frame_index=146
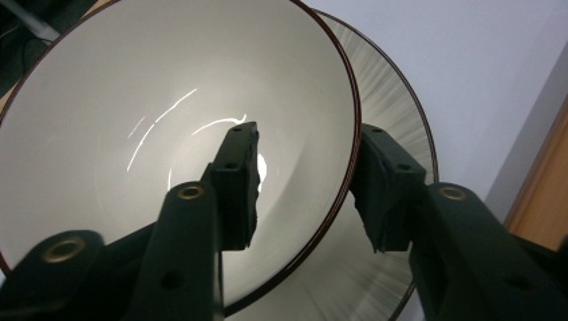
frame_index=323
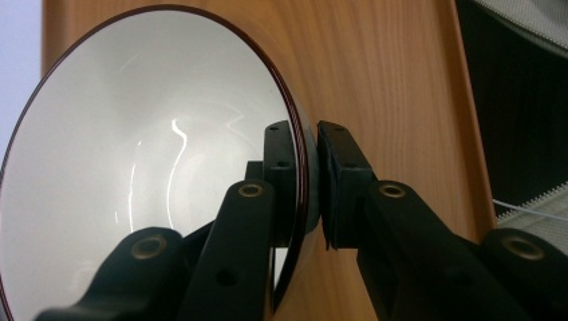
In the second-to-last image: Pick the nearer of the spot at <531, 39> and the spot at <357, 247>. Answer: the spot at <357, 247>
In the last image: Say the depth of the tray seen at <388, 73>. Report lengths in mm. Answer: about 176 millimetres
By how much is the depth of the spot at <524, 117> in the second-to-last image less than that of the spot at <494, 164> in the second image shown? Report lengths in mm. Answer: 38 millimetres
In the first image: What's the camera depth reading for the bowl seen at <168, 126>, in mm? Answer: about 155 millimetres
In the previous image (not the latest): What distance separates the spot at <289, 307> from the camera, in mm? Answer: about 120 millimetres
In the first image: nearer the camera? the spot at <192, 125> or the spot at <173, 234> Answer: the spot at <173, 234>
